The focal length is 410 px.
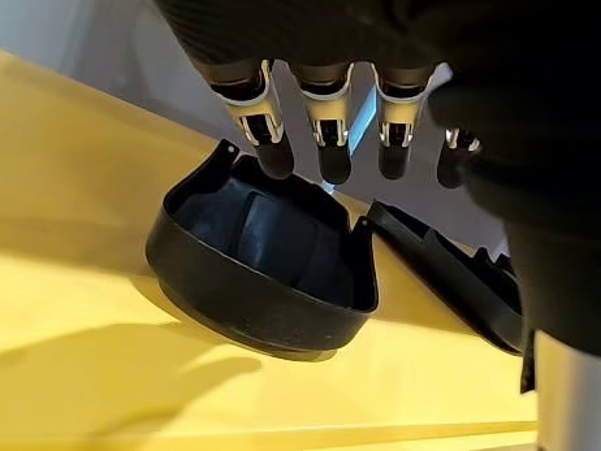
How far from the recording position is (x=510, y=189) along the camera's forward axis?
60mm

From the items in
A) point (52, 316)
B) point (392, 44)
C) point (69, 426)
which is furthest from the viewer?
point (52, 316)

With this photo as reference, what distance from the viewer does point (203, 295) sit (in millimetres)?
196

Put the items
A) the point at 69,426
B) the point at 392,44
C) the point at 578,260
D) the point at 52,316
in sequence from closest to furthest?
the point at 578,260, the point at 392,44, the point at 69,426, the point at 52,316

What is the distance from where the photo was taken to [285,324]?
7.61 inches

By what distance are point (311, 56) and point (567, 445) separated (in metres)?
0.097

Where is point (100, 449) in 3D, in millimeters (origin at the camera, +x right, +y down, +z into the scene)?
(-61, 69, 128)

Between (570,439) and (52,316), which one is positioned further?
(52,316)

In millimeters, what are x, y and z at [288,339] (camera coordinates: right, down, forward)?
(-6, 55, 194)

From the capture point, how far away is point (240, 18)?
92 millimetres

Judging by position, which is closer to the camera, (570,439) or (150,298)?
(570,439)

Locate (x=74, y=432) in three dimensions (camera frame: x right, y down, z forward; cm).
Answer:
(-6.8, 6.3, 12.8)

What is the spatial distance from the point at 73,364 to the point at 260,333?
7.5 cm

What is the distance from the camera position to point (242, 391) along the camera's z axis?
169 millimetres

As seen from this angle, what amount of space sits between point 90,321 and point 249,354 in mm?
66

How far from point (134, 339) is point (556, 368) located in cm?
15.7

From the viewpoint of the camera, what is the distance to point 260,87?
15.7 centimetres

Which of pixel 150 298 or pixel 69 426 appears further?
pixel 150 298

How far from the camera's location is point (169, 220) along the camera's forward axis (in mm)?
202

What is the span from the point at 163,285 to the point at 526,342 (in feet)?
0.564

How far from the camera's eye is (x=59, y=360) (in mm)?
151

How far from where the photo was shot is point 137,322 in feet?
0.595
